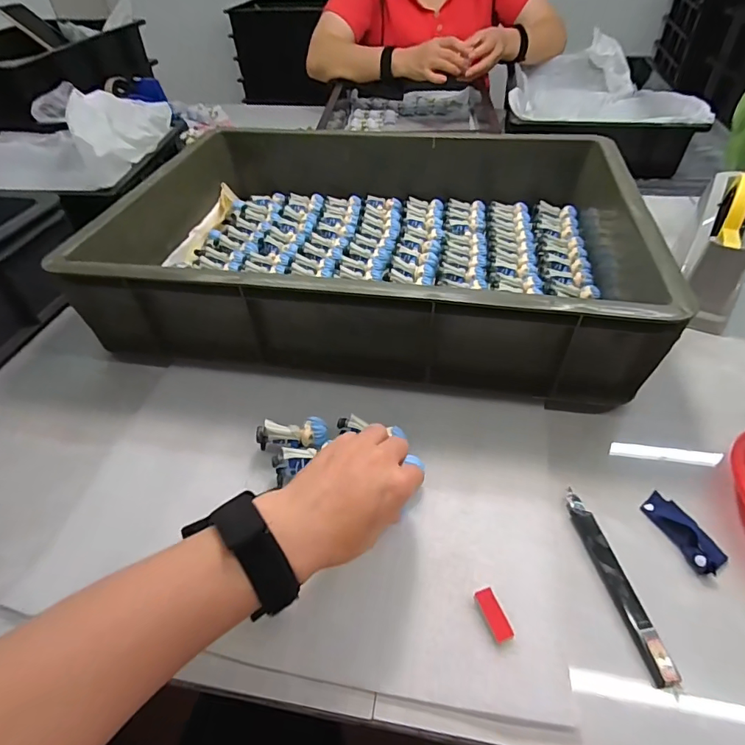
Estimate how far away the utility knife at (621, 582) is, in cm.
33.8
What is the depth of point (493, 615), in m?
0.32
